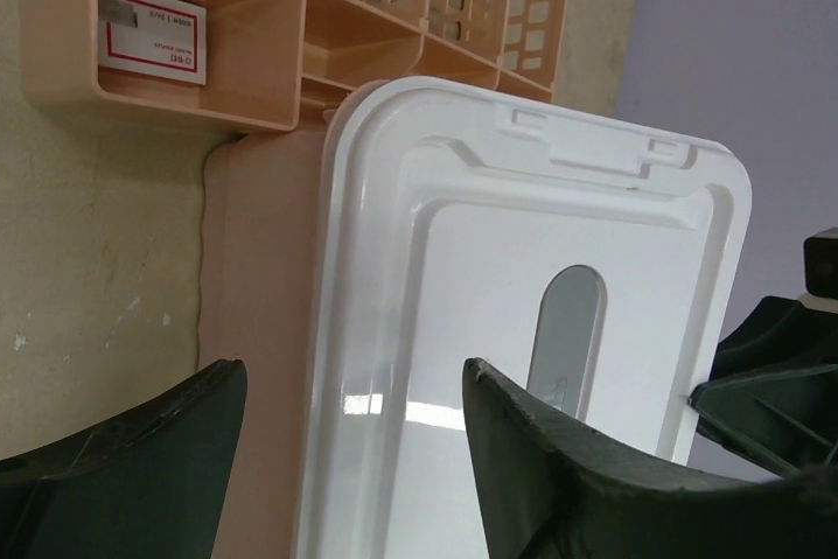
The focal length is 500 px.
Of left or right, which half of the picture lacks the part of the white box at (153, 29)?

Right

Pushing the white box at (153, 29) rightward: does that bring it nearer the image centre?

Yes

